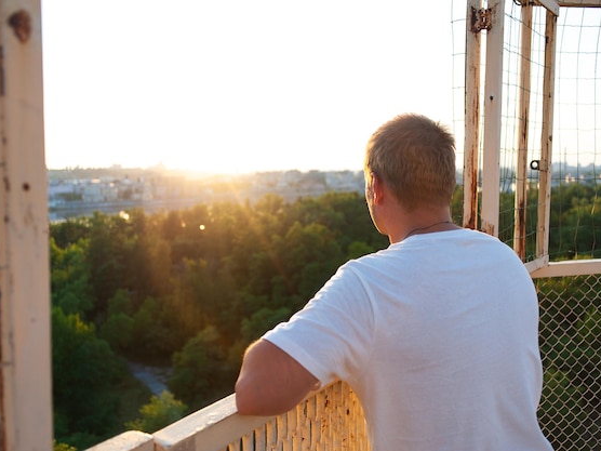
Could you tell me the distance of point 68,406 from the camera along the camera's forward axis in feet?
100.0

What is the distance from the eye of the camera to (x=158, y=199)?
158ft

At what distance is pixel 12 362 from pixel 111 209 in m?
36.8

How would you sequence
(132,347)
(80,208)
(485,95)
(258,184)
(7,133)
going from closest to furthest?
(7,133) < (485,95) < (80,208) < (132,347) < (258,184)

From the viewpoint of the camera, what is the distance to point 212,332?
111 ft

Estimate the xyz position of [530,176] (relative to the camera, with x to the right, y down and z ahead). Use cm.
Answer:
(107, -23, 298)

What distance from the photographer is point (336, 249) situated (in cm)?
3784

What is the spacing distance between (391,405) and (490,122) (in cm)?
151

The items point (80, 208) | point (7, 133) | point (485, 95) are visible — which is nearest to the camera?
point (7, 133)

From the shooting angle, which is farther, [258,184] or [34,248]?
[258,184]

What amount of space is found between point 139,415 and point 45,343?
34723mm

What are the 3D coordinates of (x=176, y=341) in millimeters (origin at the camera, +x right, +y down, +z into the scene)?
(-7457, 6967, 38320)

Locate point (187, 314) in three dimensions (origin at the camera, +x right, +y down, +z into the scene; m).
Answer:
(-6.81, 5.34, 38.33)

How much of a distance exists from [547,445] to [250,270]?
126ft

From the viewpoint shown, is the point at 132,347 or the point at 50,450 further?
the point at 132,347

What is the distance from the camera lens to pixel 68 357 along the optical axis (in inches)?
1208

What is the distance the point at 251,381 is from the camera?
1326mm

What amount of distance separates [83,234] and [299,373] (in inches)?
1651

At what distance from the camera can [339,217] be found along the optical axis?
4394cm

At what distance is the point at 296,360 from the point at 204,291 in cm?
3702

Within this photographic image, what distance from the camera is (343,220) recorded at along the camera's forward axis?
44.0m

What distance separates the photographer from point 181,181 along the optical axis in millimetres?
49112

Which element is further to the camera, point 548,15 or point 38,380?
point 548,15
